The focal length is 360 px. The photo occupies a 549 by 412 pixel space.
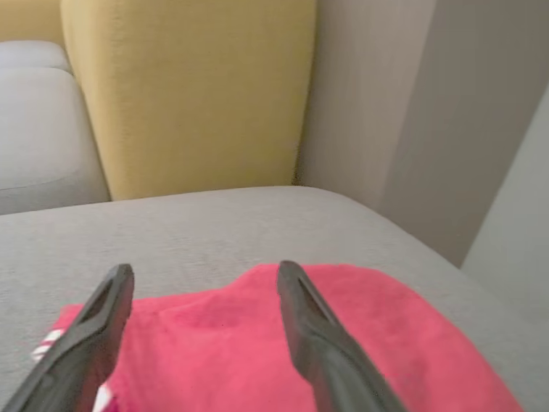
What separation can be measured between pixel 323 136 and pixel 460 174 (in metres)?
0.201

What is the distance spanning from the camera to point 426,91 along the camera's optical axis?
478 millimetres

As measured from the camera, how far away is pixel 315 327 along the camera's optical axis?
0.083 m

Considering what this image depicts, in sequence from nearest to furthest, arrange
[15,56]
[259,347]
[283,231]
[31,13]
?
[259,347]
[283,231]
[15,56]
[31,13]

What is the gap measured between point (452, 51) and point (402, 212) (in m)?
0.207

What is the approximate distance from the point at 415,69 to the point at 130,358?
43.8 cm

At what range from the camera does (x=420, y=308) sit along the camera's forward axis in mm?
236

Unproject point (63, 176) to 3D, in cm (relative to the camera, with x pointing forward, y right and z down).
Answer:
(52.4, -33.5, -5.1)

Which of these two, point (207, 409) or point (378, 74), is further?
point (378, 74)

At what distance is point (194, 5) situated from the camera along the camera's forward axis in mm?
447

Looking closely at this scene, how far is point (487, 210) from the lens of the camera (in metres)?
0.664

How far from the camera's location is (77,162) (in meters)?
0.564

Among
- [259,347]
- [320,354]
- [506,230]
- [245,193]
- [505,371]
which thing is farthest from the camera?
[506,230]

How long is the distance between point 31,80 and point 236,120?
0.857 meters

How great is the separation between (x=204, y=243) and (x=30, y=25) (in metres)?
2.794

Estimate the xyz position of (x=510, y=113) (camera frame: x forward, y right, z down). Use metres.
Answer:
(0.572, 0.318, -0.124)

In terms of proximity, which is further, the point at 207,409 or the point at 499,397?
the point at 499,397

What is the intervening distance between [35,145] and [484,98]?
2.226 ft

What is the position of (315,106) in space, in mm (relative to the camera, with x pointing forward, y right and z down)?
(598, 59, -153)

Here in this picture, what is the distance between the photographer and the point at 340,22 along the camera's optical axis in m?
0.534

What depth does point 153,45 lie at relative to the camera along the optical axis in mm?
442

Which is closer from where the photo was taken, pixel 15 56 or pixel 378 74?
pixel 378 74

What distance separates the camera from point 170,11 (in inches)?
17.17
